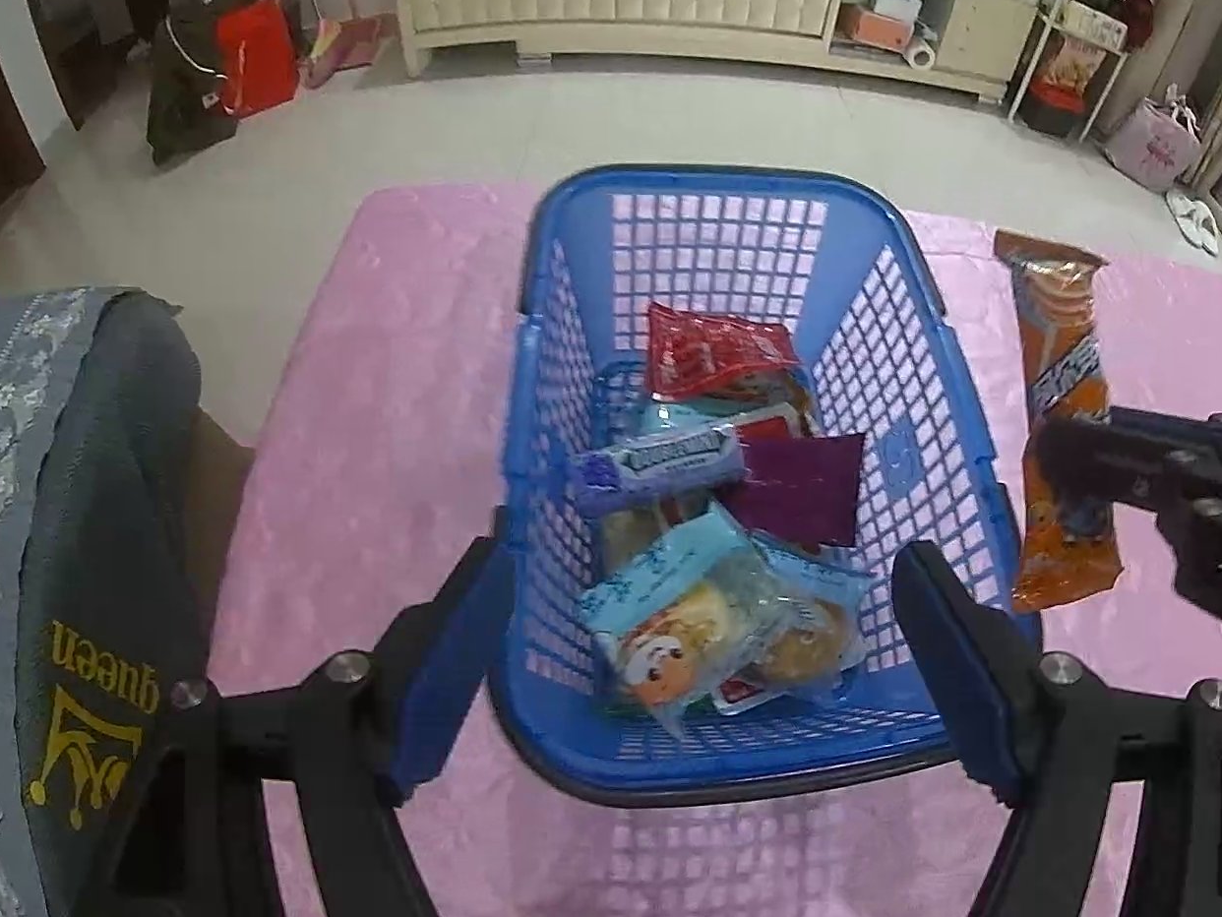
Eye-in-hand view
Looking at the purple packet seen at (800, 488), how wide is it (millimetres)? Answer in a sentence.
The estimated width of the purple packet seen at (800, 488) is 56 millimetres.
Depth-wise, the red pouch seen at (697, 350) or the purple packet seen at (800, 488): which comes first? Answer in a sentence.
Looking at the red pouch seen at (697, 350) and the purple packet seen at (800, 488), what sits nearer the lens is the purple packet.
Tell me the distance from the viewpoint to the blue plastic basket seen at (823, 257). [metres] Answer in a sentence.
The blue plastic basket seen at (823, 257) appears at a camera distance of 0.317 metres.
